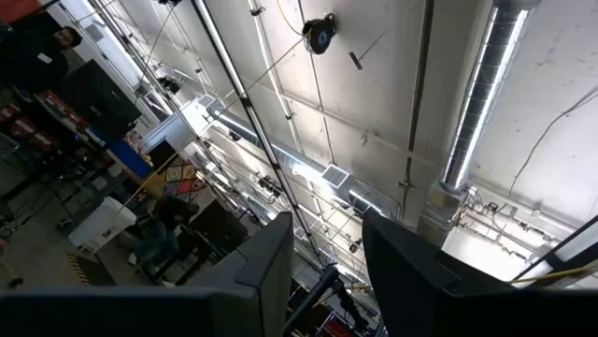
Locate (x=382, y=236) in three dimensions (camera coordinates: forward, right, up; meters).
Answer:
(0.085, 0.023, -0.018)

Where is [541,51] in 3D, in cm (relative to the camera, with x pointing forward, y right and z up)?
(159.0, 127.4, 64.0)

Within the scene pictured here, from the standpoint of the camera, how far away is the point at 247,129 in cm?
424.9

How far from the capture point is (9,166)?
3313mm

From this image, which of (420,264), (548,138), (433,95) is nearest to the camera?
(420,264)

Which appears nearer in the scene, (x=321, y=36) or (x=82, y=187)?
(x=321, y=36)

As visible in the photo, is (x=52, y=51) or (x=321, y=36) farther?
(x=52, y=51)

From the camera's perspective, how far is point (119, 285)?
3500 mm

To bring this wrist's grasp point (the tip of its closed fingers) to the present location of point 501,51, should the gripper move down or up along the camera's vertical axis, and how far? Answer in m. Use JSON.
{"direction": "up", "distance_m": 0.576}

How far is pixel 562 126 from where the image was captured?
179.6 centimetres

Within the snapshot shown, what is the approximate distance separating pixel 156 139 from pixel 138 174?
2.975 ft

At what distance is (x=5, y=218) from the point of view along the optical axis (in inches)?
105.11

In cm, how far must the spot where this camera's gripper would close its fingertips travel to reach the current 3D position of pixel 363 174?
355.2

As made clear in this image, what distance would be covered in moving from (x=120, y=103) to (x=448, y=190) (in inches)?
127.04

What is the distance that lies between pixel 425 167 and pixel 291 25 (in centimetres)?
173.8

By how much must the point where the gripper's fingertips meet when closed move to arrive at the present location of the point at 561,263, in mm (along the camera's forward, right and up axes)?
(1448, 1339, -457)

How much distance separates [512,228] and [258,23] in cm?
296.5

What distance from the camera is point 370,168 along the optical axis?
11.173 ft

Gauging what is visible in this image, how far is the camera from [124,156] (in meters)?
3.33

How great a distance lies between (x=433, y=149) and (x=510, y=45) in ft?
4.23

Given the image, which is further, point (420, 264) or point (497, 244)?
point (497, 244)

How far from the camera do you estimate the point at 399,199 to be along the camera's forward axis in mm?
3484

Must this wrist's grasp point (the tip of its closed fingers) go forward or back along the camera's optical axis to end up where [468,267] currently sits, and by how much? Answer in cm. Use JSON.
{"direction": "back", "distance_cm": 4.4}

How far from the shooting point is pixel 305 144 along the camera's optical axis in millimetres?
3987

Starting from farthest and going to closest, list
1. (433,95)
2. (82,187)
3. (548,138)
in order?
1. (82,187)
2. (433,95)
3. (548,138)

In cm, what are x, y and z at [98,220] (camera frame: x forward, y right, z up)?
(349.8, -236.7, -56.7)

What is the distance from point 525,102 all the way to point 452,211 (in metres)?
1.11
